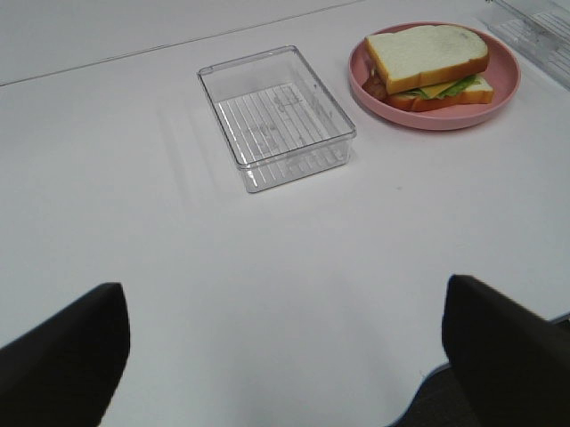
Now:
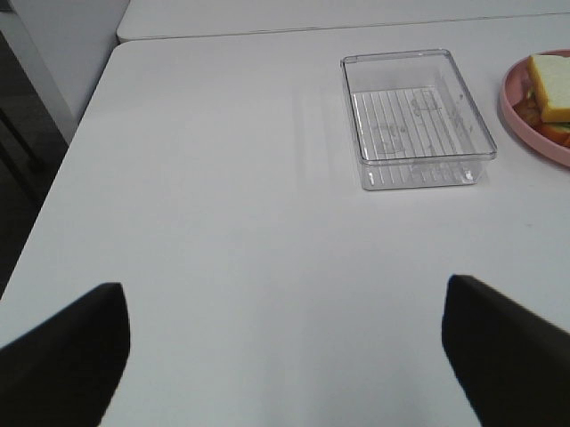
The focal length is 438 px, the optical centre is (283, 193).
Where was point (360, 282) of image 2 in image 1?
[265, 283]
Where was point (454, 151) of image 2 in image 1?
[322, 137]
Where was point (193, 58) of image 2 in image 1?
[41, 100]
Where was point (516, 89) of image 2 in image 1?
[361, 69]
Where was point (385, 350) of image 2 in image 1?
[302, 340]
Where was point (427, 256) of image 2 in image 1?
[320, 240]
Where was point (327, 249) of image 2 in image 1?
[226, 260]
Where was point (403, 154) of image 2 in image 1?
[278, 150]
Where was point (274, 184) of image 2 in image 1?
[159, 210]
